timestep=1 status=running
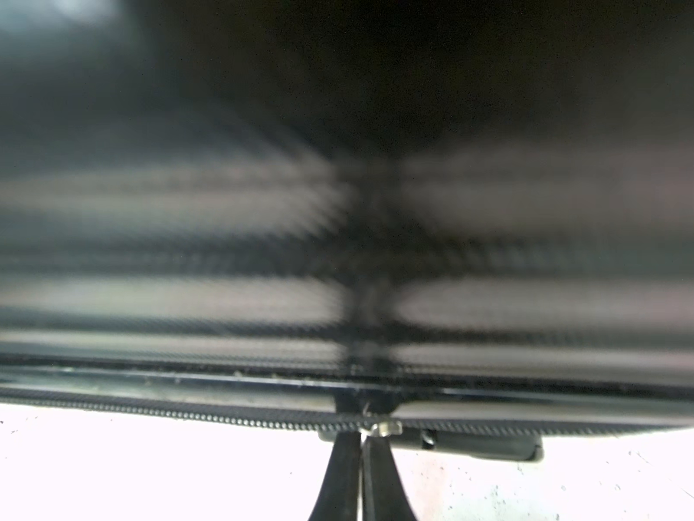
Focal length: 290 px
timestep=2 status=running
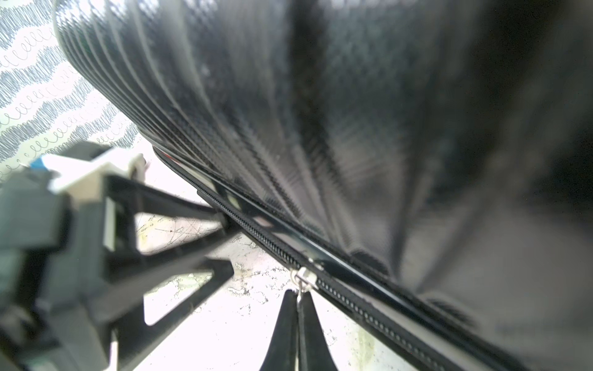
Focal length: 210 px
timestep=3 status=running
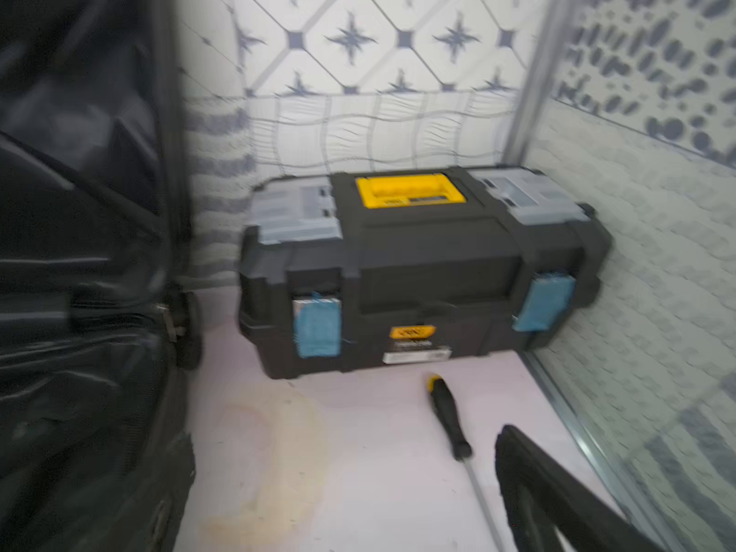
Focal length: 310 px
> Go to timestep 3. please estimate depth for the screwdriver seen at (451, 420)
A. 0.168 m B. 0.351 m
B.
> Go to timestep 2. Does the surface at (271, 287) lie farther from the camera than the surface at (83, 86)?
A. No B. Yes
A.
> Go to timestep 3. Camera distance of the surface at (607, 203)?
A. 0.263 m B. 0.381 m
B.
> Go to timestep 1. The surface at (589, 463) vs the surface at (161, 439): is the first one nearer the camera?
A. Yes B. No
A.
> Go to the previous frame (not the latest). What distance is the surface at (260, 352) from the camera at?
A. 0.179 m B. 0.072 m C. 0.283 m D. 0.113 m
A.
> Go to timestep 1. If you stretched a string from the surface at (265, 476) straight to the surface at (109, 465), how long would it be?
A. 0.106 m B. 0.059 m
A.
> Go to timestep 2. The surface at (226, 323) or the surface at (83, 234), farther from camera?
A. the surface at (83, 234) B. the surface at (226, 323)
B.
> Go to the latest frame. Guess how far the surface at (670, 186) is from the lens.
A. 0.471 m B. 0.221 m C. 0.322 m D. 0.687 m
C.
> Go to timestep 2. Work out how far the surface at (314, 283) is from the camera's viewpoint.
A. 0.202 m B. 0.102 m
B.
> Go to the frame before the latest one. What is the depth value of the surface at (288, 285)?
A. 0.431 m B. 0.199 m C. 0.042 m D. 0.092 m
B.
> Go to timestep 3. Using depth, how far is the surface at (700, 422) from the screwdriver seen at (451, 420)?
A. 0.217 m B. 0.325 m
A.
